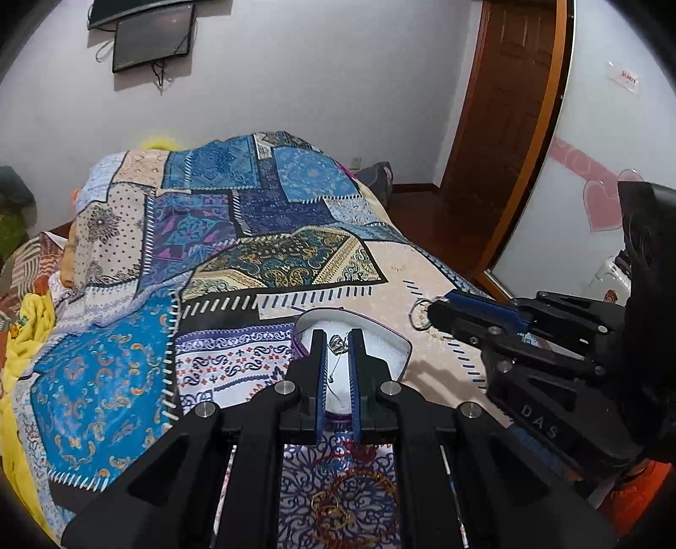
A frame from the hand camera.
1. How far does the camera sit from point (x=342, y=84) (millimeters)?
1211 millimeters.
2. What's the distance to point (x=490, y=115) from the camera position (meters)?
1.370 meters.
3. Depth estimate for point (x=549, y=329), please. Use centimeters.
11.4 centimeters.
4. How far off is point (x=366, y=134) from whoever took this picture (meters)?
1.521 meters.
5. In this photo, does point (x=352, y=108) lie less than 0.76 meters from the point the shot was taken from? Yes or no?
No.
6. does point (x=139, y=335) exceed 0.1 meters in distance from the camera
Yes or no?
Yes.
